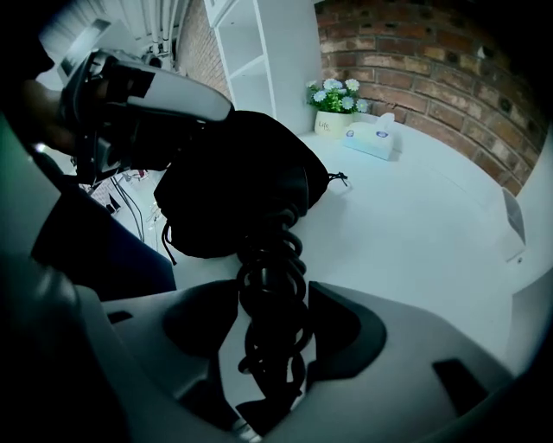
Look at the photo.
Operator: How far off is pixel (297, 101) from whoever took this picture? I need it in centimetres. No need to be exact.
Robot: about 33 centimetres
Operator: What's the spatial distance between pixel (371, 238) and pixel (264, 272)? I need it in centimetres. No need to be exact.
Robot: about 13 centimetres
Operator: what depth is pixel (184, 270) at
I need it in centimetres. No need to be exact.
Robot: about 14 centimetres
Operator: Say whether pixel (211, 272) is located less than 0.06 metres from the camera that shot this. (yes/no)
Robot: no
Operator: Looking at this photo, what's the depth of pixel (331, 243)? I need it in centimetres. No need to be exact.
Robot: about 14 centimetres
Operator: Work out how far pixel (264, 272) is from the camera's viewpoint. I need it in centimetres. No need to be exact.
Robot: about 10 centimetres
